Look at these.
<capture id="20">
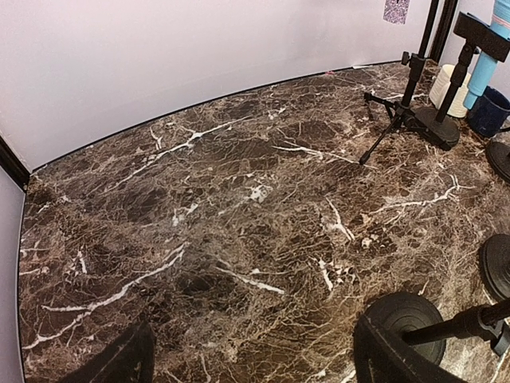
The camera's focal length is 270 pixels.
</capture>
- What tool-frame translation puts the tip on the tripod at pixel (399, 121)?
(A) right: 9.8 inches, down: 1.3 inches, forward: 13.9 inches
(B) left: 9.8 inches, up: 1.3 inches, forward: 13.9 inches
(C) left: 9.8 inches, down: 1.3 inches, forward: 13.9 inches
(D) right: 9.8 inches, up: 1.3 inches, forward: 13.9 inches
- D
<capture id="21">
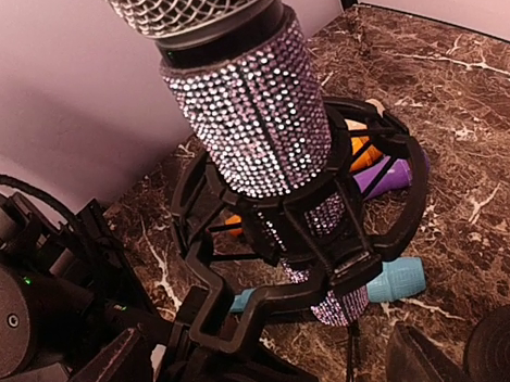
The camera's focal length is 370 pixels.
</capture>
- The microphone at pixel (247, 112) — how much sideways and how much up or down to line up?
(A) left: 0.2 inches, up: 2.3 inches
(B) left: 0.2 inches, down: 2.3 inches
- A
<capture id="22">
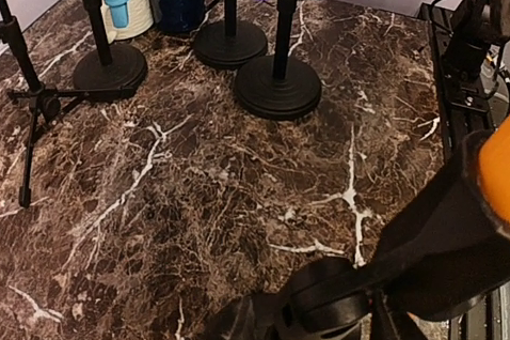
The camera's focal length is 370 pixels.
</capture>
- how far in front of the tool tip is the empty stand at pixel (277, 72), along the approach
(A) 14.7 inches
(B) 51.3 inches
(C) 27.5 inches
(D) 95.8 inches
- A
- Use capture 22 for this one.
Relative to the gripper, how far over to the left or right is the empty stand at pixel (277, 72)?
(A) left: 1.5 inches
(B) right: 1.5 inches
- A
